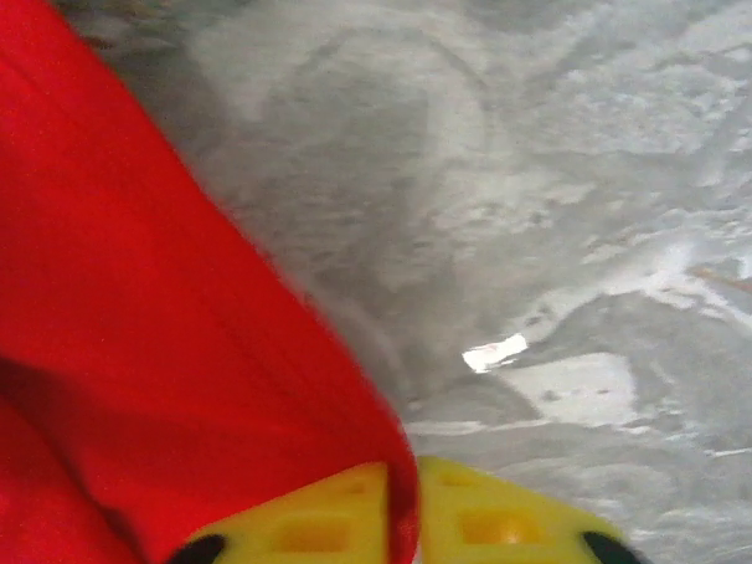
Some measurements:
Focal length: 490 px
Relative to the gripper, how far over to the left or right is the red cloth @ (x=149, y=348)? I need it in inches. left by 1.9 inches
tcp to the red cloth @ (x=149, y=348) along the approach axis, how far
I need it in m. about 0.010 metres
